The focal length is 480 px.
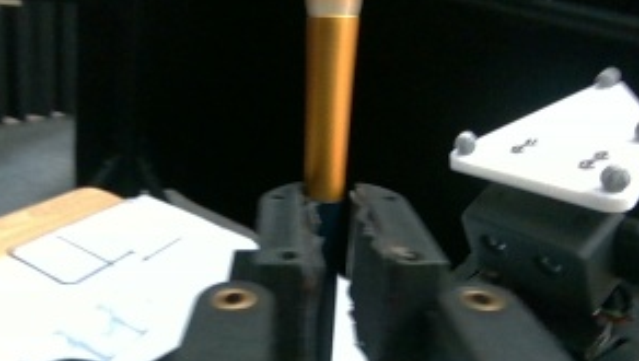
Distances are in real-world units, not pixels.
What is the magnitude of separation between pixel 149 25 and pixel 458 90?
0.88 metres

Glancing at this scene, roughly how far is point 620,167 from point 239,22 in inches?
50.60

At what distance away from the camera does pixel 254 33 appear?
1290 millimetres

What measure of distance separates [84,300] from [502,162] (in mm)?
408

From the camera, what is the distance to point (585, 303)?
14.7cm

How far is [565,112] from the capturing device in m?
0.17

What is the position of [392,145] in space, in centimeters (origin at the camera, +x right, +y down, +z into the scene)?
(17.8, -8.5, 120.3)

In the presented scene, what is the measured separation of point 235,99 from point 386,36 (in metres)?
0.46

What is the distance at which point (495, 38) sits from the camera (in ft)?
3.54

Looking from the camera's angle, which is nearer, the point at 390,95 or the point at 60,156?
the point at 390,95

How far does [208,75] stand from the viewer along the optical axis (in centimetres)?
139.3

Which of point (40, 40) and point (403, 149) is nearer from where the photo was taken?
point (403, 149)

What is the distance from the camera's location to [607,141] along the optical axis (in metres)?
0.15

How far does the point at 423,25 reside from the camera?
3.709 ft

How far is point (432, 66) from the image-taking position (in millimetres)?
1137

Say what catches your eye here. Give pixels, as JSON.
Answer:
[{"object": "stick", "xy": [329, 90]}]

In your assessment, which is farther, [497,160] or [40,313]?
[40,313]

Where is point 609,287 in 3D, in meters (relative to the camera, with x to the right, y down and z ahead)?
(0.087, 0.032, 0.147)
